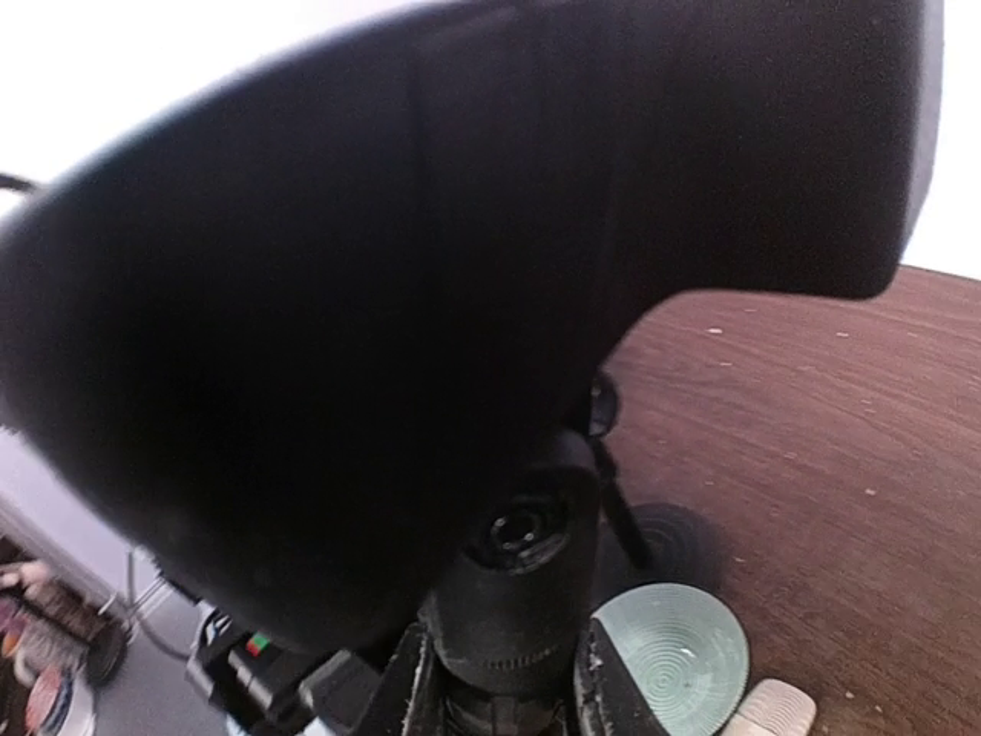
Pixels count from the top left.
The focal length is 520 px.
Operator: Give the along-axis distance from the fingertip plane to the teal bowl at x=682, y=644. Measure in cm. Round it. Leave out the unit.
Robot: 12
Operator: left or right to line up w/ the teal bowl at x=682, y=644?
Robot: right
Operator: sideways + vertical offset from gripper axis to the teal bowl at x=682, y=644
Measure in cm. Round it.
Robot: right: 11; down: 18
